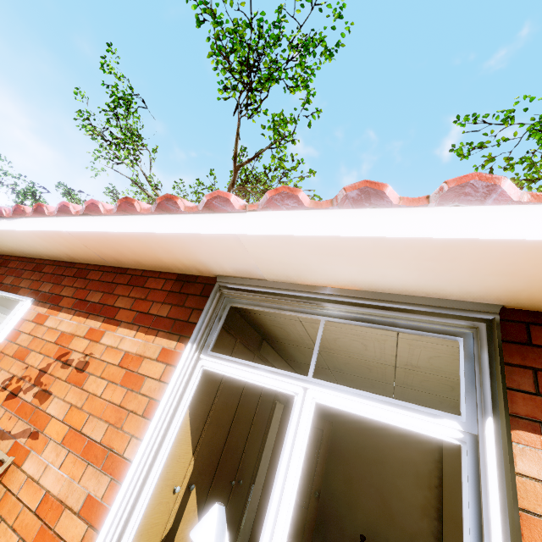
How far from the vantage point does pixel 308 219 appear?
1.63 metres

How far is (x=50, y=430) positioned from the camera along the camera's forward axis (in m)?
2.16

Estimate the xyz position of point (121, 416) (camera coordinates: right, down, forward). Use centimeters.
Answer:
(-111, 108, 202)

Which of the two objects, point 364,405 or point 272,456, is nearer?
point 364,405

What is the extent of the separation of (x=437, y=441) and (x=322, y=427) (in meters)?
2.13

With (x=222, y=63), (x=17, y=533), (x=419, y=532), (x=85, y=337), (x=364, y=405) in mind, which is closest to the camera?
(x=364, y=405)

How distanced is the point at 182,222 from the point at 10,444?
2.32 meters

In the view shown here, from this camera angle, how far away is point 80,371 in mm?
2406

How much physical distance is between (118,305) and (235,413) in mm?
1659

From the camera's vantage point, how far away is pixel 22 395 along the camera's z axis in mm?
2479

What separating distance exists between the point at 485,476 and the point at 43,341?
3698 millimetres

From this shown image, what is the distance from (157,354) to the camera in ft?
7.30

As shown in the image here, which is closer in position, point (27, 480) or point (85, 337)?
point (27, 480)

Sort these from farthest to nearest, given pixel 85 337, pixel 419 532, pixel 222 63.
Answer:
pixel 222 63 > pixel 419 532 > pixel 85 337

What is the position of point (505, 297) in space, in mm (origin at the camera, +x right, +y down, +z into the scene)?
(1290, 147, 1493)

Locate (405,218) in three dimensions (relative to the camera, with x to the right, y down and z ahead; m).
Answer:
(0.69, -0.27, 1.40)

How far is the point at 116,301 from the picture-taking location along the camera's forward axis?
109 inches

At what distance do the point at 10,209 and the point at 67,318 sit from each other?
1.89m

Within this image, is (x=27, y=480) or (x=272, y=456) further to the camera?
(x=272, y=456)

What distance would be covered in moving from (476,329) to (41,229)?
12.8ft

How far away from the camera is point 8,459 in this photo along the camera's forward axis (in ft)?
6.60

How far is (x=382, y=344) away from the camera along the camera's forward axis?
290cm

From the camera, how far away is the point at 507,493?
1.17 m
